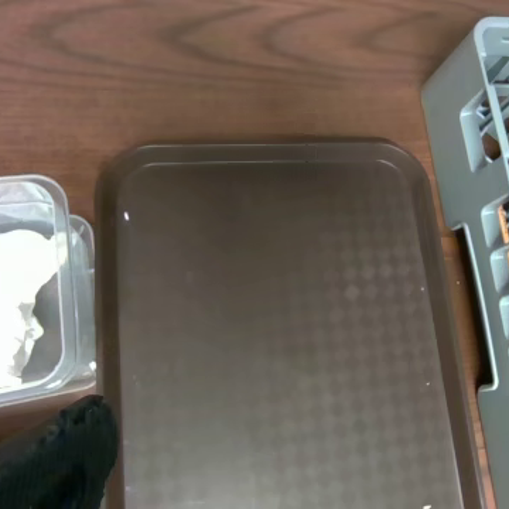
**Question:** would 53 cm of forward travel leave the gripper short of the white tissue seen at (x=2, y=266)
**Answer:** No.

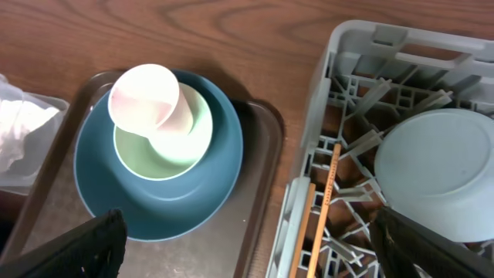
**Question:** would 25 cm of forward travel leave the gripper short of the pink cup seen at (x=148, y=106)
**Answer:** No.

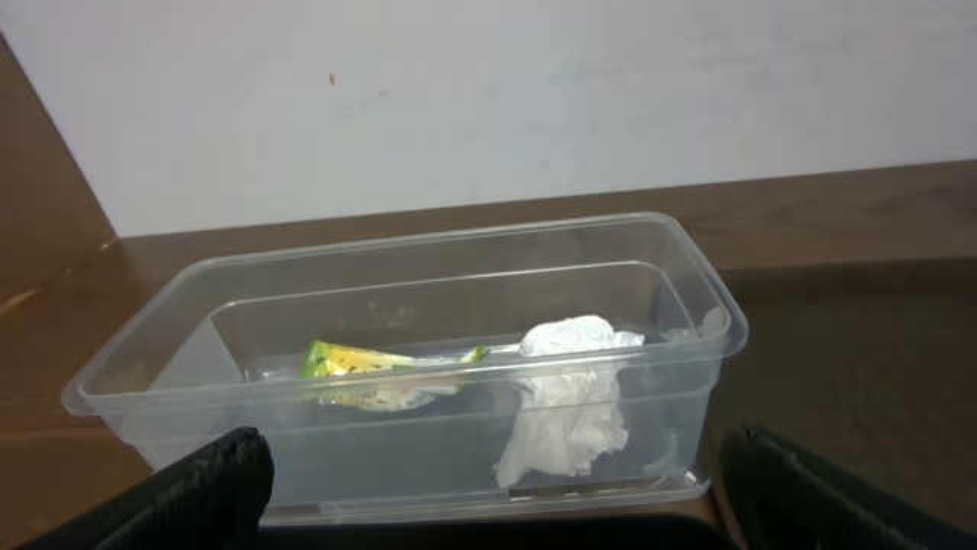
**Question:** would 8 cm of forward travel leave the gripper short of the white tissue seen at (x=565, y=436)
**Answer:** Yes.

